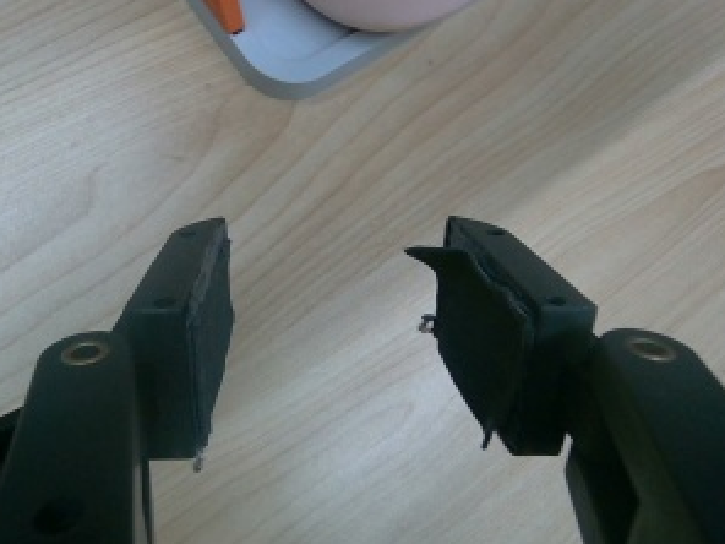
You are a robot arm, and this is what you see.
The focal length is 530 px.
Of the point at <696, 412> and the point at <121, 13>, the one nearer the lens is the point at <696, 412>.
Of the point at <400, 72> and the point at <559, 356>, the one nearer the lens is the point at <559, 356>.
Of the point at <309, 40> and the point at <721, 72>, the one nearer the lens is the point at <309, 40>.
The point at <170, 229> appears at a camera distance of 18.3 cm.
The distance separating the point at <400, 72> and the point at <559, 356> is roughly 17.1 cm.
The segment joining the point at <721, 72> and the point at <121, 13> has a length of 27.6 cm.
